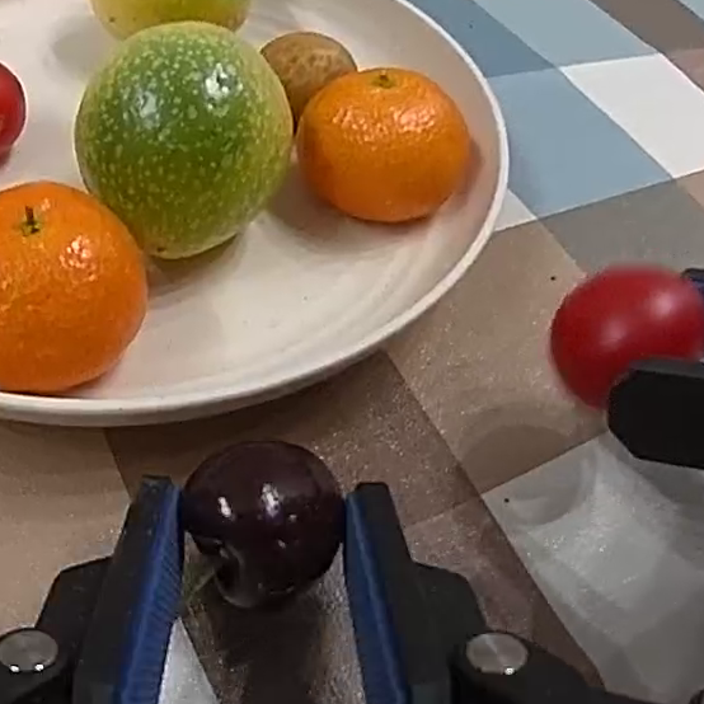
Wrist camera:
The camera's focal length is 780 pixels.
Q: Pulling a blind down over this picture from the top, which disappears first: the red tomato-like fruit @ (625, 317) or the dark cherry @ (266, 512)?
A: the red tomato-like fruit
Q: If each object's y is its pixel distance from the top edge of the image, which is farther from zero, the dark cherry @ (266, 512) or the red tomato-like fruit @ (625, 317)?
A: the dark cherry
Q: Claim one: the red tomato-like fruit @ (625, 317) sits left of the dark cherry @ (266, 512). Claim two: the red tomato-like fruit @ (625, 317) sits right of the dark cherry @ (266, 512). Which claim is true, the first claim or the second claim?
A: the second claim
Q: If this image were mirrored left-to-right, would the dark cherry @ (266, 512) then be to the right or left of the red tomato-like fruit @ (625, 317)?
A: right
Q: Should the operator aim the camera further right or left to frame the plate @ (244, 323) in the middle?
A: left
